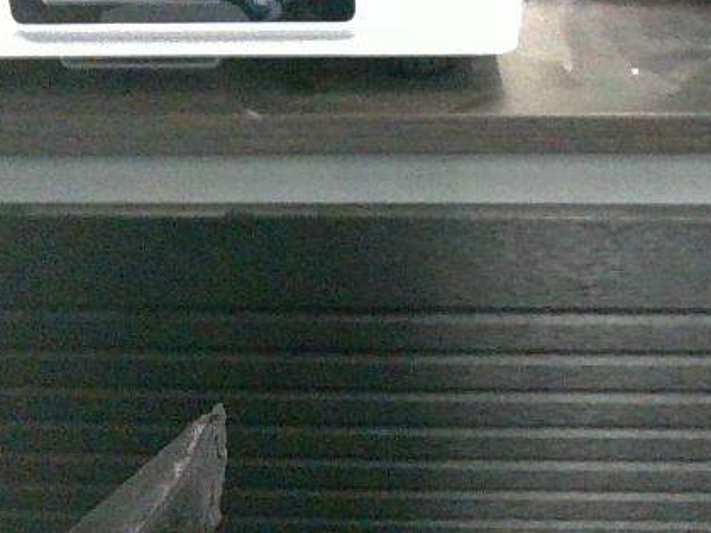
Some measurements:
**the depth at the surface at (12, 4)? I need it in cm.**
About 29.2 centimeters.

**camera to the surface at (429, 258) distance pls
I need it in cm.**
About 29.0 centimeters.

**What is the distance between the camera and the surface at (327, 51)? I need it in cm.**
About 28.2 centimeters.

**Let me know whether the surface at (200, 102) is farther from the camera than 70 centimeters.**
No.

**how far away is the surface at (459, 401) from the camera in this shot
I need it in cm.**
About 32.2 centimeters.

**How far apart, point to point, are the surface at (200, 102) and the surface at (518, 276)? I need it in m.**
About 0.152 meters.

